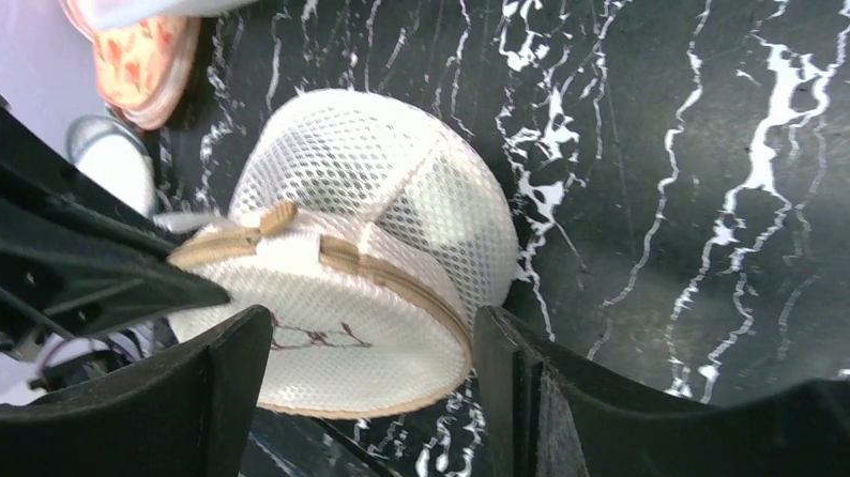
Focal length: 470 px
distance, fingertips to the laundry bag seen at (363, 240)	1.9 inches
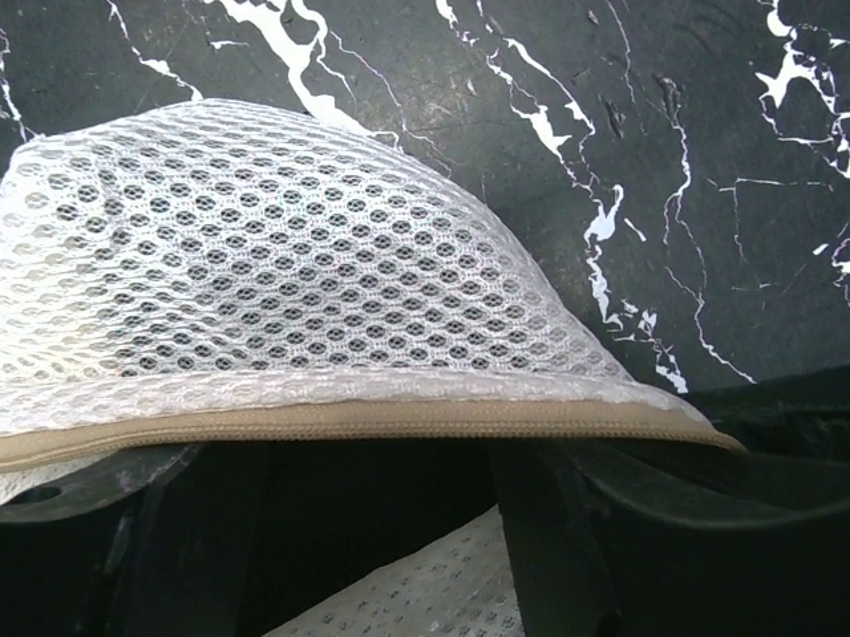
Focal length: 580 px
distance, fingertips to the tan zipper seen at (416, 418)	2.1 inches
